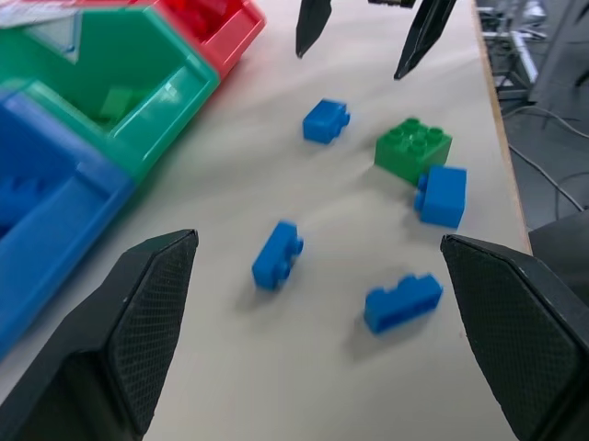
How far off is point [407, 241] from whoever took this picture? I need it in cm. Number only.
19.0
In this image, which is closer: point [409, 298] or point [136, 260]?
point [136, 260]
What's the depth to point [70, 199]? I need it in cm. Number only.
17.0
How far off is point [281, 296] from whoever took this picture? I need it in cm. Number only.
17.5
